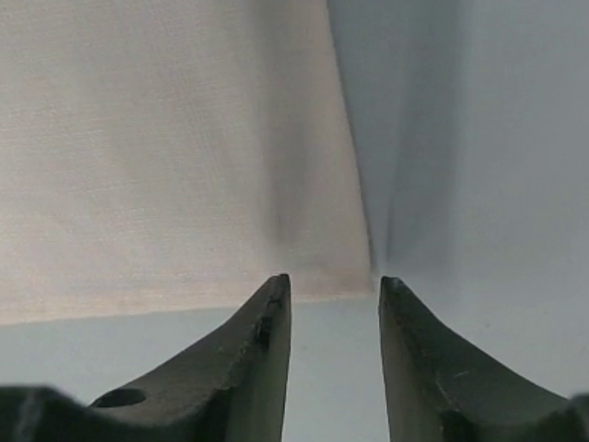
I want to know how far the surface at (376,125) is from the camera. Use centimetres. Somewhere near 13.0 centimetres.
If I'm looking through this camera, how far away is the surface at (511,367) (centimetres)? Close to 16.2 centimetres.
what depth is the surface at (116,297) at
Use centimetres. Approximately 18.5 centimetres.
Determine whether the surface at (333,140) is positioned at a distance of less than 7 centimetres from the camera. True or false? False
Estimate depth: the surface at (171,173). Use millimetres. Depth: 151 millimetres.
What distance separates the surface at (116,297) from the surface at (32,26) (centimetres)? That's roughly 8.3 centimetres.
